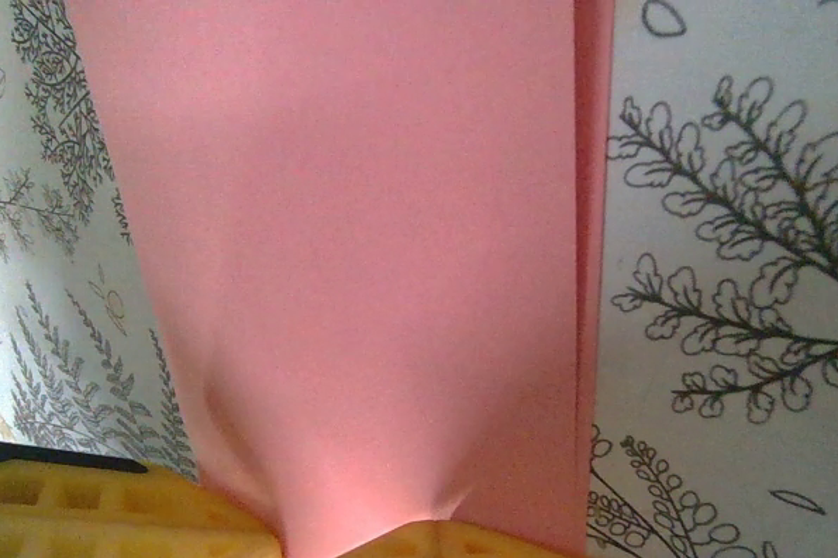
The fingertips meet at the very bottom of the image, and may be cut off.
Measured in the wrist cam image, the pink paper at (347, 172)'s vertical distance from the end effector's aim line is 6 cm up.
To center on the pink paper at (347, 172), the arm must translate left.
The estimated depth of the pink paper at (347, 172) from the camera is 8 cm.
